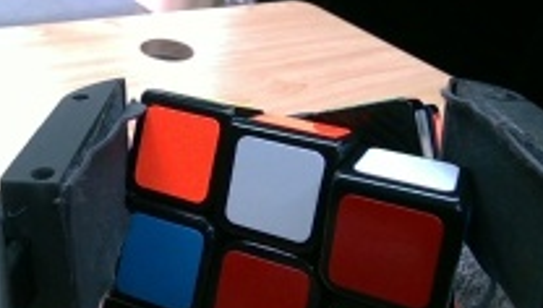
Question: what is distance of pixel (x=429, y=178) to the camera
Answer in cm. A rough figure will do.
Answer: Around 9 cm

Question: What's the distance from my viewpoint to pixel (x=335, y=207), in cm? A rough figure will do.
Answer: Around 9 cm

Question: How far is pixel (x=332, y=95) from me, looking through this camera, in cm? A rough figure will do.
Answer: Around 49 cm

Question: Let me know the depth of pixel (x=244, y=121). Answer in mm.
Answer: Around 100 mm

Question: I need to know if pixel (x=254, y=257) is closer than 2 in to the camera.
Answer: No

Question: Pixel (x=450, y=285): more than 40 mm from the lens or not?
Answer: Yes

